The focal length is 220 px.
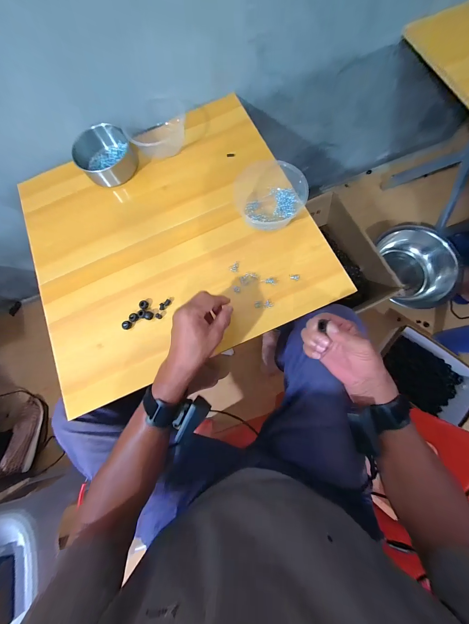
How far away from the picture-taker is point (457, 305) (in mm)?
849

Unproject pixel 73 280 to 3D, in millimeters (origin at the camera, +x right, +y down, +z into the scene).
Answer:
(-324, -64, 450)

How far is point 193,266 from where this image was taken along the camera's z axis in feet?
1.472

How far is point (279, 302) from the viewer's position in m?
0.428

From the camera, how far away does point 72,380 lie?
1.383 ft

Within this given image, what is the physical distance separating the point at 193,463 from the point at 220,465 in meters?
0.055

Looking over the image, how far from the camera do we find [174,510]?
1.277 feet

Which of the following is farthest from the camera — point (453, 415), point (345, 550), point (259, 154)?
point (453, 415)

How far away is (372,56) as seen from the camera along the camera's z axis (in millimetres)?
585

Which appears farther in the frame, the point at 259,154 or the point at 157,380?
the point at 259,154

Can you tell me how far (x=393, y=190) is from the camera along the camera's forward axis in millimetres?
990

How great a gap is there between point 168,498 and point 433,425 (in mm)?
556

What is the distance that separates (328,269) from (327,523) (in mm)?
381

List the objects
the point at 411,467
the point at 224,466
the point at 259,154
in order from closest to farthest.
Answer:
the point at 411,467
the point at 224,466
the point at 259,154

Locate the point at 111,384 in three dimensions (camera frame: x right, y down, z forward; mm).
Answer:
(-232, 137, 422)

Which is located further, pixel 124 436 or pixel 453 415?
pixel 453 415

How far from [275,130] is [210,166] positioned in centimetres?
41.3

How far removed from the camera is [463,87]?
1.743ft

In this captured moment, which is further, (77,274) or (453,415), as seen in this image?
(453,415)

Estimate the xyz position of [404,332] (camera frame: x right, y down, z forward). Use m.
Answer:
(0.577, 0.069, 0.757)

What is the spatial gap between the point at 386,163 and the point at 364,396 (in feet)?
3.476

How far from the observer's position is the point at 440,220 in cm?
78.3

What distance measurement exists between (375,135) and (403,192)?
28.7cm
